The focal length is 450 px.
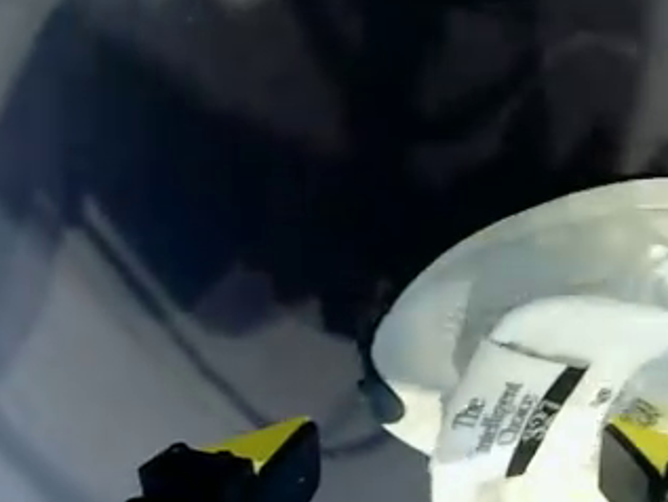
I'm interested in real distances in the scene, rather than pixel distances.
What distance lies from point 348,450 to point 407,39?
18.2 cm

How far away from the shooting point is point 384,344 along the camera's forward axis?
0.425 ft

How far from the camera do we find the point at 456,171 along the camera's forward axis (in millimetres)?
149

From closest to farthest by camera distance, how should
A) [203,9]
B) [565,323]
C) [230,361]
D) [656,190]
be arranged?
[565,323], [656,190], [203,9], [230,361]

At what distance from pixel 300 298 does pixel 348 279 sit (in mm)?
22

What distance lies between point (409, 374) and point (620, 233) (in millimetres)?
76

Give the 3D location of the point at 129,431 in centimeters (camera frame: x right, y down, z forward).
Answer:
(-13.3, 10.5, 23.9)

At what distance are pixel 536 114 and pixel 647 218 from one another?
0.05 m

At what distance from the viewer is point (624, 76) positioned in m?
0.12

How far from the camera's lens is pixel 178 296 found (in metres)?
0.19

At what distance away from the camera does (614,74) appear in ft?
0.41

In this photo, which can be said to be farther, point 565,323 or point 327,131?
point 327,131

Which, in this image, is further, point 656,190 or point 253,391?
point 253,391

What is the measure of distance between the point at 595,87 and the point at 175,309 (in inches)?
7.64

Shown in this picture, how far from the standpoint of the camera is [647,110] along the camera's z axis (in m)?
0.12

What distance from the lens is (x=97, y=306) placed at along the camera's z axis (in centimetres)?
20.9

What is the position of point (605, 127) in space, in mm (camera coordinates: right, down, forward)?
(93, -45, 131)

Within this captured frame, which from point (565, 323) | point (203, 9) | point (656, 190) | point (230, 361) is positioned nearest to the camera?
point (565, 323)

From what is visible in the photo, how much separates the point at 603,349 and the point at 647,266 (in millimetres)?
33

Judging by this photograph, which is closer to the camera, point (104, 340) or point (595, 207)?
point (595, 207)

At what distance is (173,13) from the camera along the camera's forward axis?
152 millimetres

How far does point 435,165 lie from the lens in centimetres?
15.0

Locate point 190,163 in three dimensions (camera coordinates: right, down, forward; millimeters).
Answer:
(-59, -34, 171)
